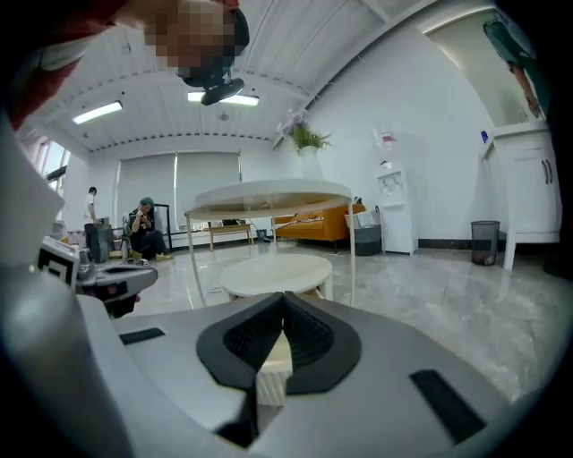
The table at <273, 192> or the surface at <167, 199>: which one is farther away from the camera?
surface at <167, 199>
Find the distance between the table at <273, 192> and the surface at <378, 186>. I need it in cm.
133.6
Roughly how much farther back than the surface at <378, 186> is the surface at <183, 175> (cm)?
168.9
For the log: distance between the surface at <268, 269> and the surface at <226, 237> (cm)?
304.7
